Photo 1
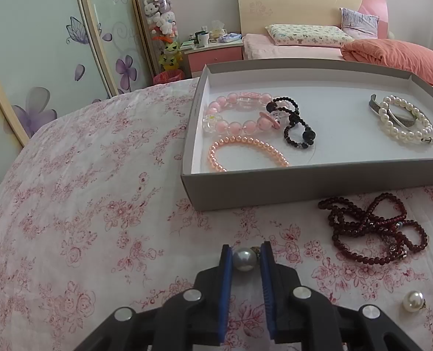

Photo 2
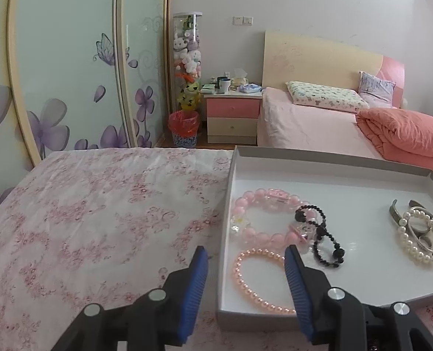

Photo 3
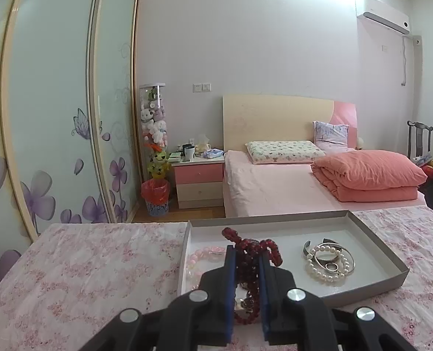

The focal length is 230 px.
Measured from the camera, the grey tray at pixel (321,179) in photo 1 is 12.4cm away.
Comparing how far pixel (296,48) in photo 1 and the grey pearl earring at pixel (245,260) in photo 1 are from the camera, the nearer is the grey pearl earring at pixel (245,260) in photo 1.
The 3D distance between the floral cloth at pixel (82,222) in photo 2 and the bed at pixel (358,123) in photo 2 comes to 157.0cm.
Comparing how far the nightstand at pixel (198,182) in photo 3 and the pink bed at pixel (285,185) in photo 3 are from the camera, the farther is the nightstand.
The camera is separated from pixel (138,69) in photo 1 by 170.8cm.
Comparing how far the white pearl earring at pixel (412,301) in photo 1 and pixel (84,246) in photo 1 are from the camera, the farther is pixel (84,246) in photo 1.
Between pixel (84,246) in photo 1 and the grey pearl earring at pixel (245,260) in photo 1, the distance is 12.2cm.
